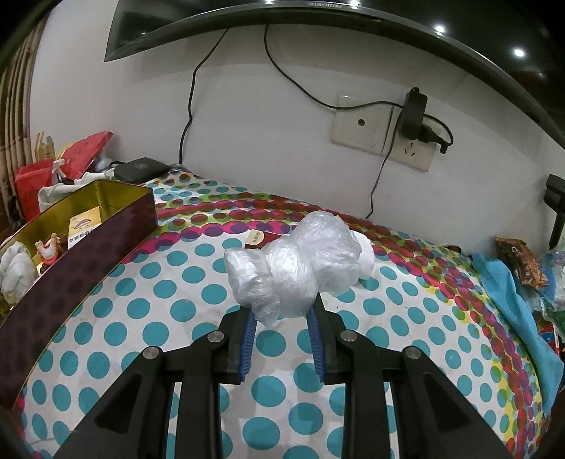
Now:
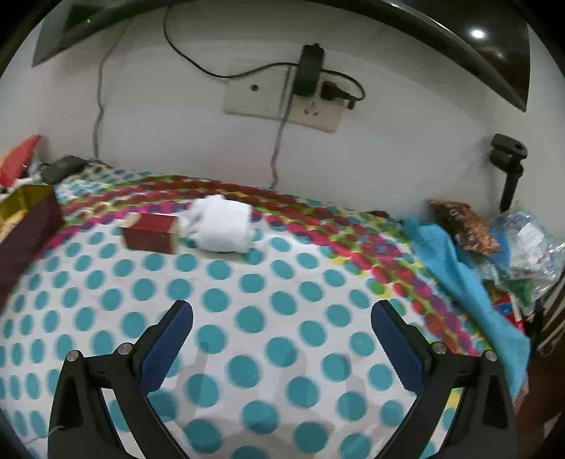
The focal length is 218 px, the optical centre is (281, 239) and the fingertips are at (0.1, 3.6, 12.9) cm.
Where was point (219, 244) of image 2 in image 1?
[350, 271]
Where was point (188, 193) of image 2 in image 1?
[293, 215]
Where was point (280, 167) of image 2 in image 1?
[376, 199]
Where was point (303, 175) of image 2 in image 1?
[396, 209]
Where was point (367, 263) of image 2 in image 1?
[451, 293]
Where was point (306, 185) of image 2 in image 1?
[398, 218]
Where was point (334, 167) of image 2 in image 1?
[423, 204]
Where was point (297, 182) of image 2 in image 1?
[390, 215]
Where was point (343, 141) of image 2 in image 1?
[432, 181]
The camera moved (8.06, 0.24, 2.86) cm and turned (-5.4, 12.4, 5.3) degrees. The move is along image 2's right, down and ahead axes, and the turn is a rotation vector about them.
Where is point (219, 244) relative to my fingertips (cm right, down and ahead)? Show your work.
Same point in image 1: (350, 271)
Lens distortion: small
With the camera's turn undone = (350, 271) rotated by (5.4, -12.4, -5.3) degrees = (302, 245)
Parallax in x = 302 − 219 = 83 px
Pixels from centre = 302 − 281 = 21 px
Depth = (focal length × move right − pixels from centre × move ahead) / parallax = (218 × 8.06 − 21 × 2.86) / 83 = (1757.08 − 60.06) / 83 = 1697.02 / 83 = 20.4 cm
Right of the camera ≈ -6.0 cm
Down from the camera ≈ 0.5 cm
From the fingertips = (right, down, depth) − fingertips = (-6.0, 0.5, 20.4) − (0.1, 3.6, 12.9) = (-6.1, -3.1, 7.5) cm
If I closed now, would that point be between the fingertips? no
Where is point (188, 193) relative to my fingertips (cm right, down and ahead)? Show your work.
Same point in image 1: (293, 215)
Lens distortion: too large to triangulate
Estimated depth ≈ 29.9 cm
Right of the camera ≈ -13.9 cm
Down from the camera ≈ -6.9 cm
From the fingertips = (right, down, depth) − fingertips = (-13.9, -6.9, 29.9) − (0.1, 3.6, 12.9) = (-14.0, -10.5, 17.0) cm
If I closed now, would that point be between the fingertips? no
